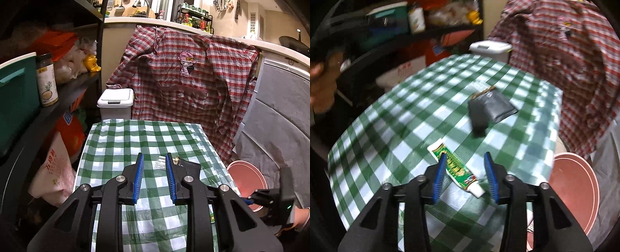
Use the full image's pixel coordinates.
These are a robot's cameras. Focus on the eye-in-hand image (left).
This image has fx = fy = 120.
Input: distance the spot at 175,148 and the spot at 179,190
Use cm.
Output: 34.0 cm
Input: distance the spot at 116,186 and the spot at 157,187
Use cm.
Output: 24.1 cm
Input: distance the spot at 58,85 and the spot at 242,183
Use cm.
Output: 97.0 cm
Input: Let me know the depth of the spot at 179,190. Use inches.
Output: Somewhere near 2.7 in.
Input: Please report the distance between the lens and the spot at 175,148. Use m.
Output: 0.401 m, roughly.
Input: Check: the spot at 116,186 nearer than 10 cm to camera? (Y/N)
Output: Y.
